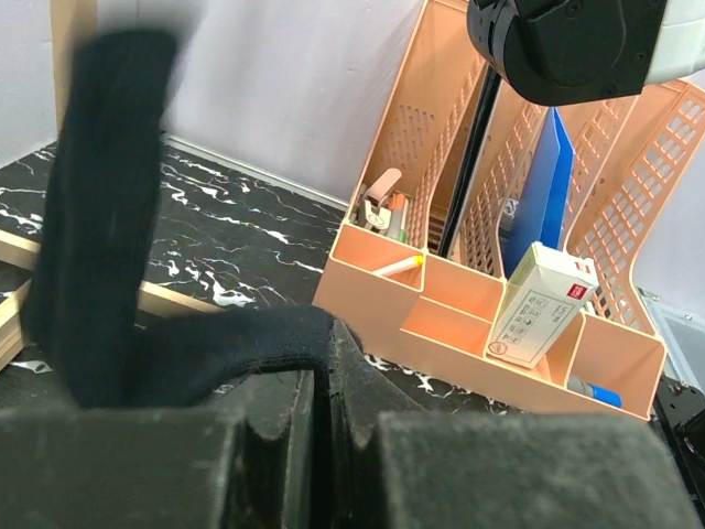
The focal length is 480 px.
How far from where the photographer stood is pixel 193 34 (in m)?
0.641

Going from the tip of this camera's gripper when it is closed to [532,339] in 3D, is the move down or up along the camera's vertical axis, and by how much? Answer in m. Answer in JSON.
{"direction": "down", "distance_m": 0.050}

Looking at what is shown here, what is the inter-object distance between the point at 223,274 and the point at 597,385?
0.396 metres

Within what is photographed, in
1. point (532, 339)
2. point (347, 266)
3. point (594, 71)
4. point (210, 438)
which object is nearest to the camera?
point (210, 438)

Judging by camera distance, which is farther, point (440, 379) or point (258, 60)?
point (258, 60)

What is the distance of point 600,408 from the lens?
1.460 ft

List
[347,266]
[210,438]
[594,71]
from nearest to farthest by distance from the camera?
[210,438], [594,71], [347,266]

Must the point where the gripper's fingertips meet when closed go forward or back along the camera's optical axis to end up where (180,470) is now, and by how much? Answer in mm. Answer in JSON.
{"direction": "back", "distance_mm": 119}

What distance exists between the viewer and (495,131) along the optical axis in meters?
0.618

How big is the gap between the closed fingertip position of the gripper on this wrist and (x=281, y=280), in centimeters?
35.5

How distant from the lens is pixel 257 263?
0.507 meters

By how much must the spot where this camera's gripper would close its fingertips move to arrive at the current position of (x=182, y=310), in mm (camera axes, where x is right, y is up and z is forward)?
(-134, -19, 245)

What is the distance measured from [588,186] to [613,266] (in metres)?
0.102

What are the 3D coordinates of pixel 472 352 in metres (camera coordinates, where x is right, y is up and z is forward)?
(0.112, -0.083, 0.454)

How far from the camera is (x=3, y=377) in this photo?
1.047 ft

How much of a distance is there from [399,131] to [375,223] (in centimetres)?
15.2

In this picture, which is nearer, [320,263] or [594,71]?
[594,71]

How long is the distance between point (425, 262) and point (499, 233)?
19.0 centimetres

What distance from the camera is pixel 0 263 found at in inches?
15.54

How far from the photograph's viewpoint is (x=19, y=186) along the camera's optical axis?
1.572ft

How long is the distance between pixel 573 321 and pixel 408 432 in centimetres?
47.5

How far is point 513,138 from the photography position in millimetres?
596

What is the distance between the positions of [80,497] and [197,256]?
478mm

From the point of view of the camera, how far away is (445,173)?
56.2cm

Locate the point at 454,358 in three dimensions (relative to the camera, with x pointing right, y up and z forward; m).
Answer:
(0.093, -0.086, 0.440)

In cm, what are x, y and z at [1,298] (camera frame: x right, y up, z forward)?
(-28.5, -2.7, 36.9)

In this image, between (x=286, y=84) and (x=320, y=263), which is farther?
(x=286, y=84)
